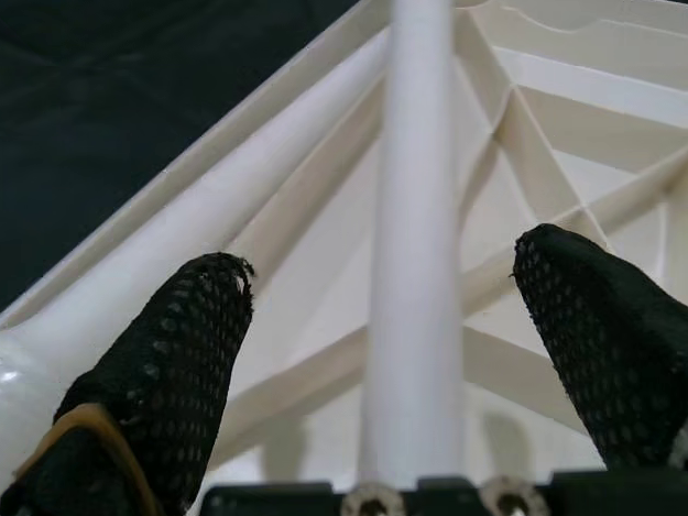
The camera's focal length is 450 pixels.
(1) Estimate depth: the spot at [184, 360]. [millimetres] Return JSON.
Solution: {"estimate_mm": 68}
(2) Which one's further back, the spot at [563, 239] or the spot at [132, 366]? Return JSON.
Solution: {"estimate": "spot at [563, 239]"}
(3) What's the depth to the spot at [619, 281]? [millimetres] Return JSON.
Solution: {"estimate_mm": 71}
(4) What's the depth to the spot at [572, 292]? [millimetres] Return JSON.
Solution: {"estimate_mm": 78}
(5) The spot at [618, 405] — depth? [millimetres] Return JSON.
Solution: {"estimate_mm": 68}
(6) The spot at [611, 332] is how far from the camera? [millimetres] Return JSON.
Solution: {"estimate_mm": 68}
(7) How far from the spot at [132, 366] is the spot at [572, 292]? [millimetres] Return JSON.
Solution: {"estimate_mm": 72}
